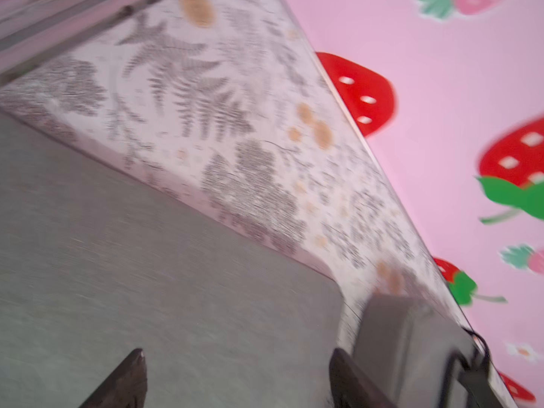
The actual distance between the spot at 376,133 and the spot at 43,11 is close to 43.8 centimetres.
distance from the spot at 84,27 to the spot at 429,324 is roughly 51.2 centimetres
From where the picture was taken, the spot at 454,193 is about 44.6 centimetres away.
